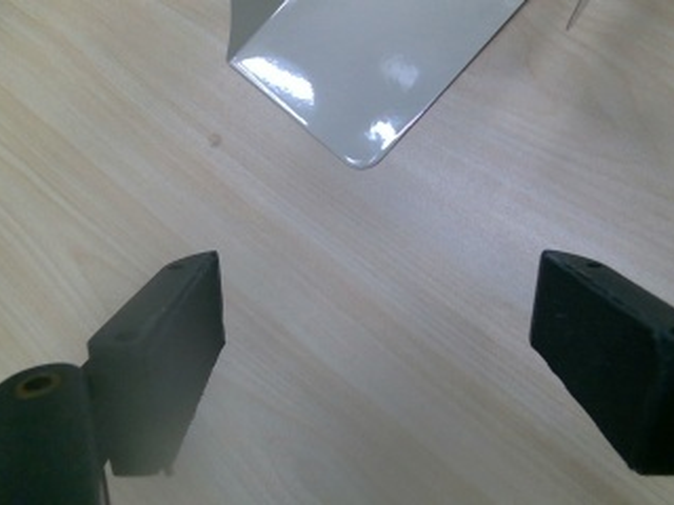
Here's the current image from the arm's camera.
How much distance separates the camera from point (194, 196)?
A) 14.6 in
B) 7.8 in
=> B
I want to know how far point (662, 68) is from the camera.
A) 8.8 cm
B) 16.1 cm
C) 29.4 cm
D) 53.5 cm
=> B
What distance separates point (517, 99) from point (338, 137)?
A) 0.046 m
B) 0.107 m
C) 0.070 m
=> C
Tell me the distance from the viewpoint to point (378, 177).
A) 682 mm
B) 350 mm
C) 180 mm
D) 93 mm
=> C
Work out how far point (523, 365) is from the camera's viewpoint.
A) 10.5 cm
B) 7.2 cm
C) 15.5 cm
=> C
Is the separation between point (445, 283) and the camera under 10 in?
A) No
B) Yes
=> B
